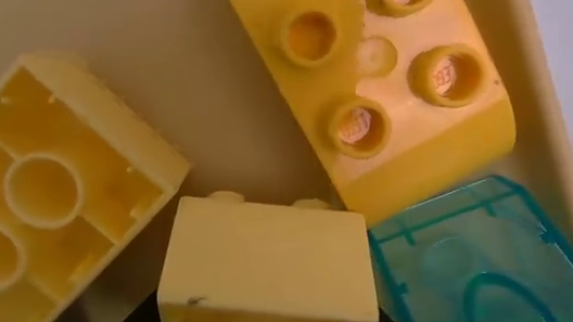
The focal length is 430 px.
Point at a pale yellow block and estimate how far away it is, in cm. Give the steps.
Position in the image: (267, 296)
Edges: (158, 292), (377, 308)
Apparent size = sqrt((377 - 158)**2 + (308 - 292)**2) = 220 px
True size ~ 3.3 cm
Depth = focal length * true size / apparent size = 430 * 3.3 / 220 = 6.5 cm
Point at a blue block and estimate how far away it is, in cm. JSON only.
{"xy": [481, 279], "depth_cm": 7.6}
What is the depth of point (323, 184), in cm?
9.3
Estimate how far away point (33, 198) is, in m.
0.073
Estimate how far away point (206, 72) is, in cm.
8.8
